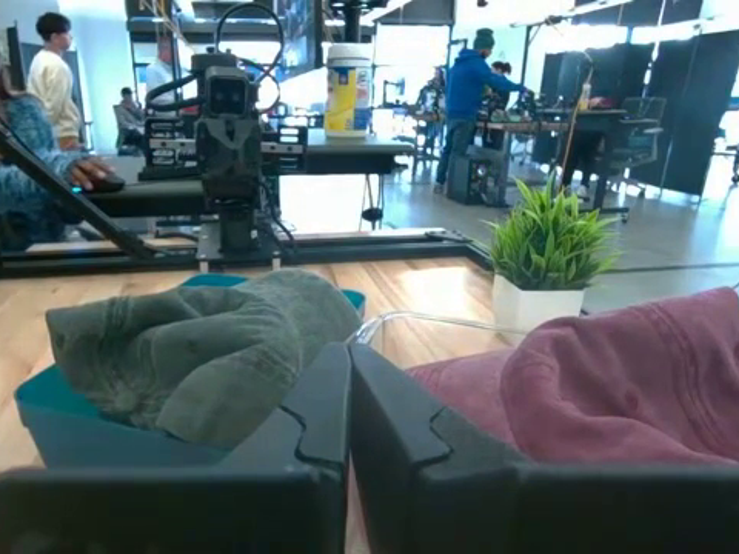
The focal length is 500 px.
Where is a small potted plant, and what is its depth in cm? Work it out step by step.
Position in the image: (550, 248)
Opposite edges: (491, 257), (614, 252)
Apparent size = √((614 − 491)² + (257 − 252)²) = 123 px
Physical size ≈ 11.8 cm
Depth = focal length × physical size ÷ apparent size = 500 × 11.8 ÷ 123 = 48.0 cm
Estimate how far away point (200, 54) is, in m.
0.615
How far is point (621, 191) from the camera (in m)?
5.119
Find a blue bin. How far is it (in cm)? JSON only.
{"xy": [82, 440], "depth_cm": 29.0}
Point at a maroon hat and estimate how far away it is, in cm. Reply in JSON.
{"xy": [625, 385], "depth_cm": 23.9}
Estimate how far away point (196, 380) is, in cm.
27.8
